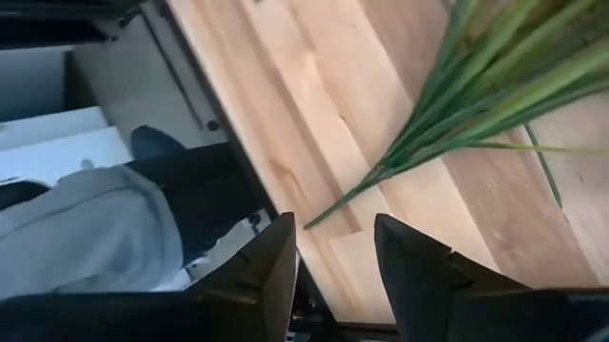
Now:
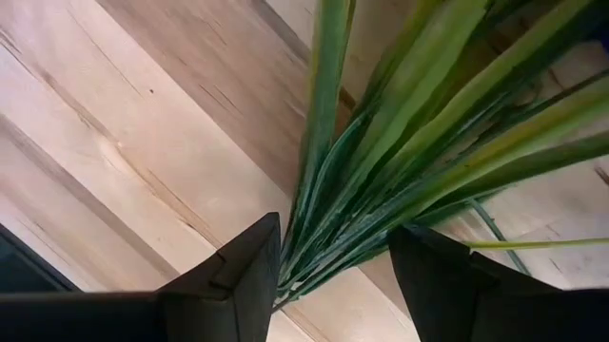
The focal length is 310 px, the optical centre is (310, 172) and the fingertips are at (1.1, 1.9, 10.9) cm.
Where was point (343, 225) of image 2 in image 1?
[444, 120]
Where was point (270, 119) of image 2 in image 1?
[418, 49]
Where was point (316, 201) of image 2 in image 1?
[426, 103]
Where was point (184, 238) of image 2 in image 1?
[334, 127]
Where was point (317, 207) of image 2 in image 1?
[426, 107]
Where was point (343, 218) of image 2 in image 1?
[446, 115]
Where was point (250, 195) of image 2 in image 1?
[388, 100]
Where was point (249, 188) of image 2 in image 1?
[389, 95]
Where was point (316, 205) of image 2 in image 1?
[426, 105]
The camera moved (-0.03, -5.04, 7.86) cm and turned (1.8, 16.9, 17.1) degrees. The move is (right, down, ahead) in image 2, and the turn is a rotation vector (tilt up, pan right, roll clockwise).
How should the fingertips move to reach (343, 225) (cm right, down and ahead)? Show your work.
Match in image 1: (444, 120)
Lens distortion: small
Corrected for the turn = (444, 120) rotated by (-1.8, -16.9, -17.1) degrees = (328, 112)
Shift in y = 112 - 225 = -113 px
Pixels from centre = 112 - 172 = -60 px
Depth = (focal length · move down - pixels from centre · move ahead) / shift = (310 · (-5.04) - (-60) · 7.86) / (-113) = (-1562.4 - (-471.6)) / (-113) = -1090.8 / (-113) = 9.7 cm
Right of the camera = (x - centre x) · depth / focal length = (343 - 310) · 9.7 / 310 = 1.0 cm
Down from the camera = (y - centre y) · depth / focal length = (225 - 172) · 9.7 / 310 = 1.7 cm
From the fingertips = (right, down, depth) - fingertips = (1.0, 1.7, 9.7) - (1.1, 1.9, 10.9) = (-0.1, -0.2, -1.2) cm
Between the fingers? yes
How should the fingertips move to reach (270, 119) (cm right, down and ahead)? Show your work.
Match in image 1: (418, 49)
Lens distortion: small
Corrected for the turn = (418, 49) rotated by (-1.8, -16.9, -17.1) degrees = (286, 53)
Shift in y = 53 - 119 = -66 px
Pixels from centre = 53 - 172 = -119 px
Depth = (focal length · move down - pixels from centre · move ahead) / shift = (310 · (-5.04) - (-119) · 7.86) / (-66) = (-1562.4 - (-935.34)) / (-66) = -627.06 / (-66) = 9.5 cm
Right of the camera = (x - centre x) · depth / focal length = (270 - 310) · 9.5 / 310 = -1.2 cm
Down from the camera = (y - centre y) · depth / focal length = (119 - 172) · 9.5 / 310 = -1.6 cm
From the fingertips = (right, down, depth) - fingertips = (-1.2, -1.6, 9.5) - (1.1, 1.9, 10.9) = (-2.3, -3.5, -1.4) cm
Between the fingers? no
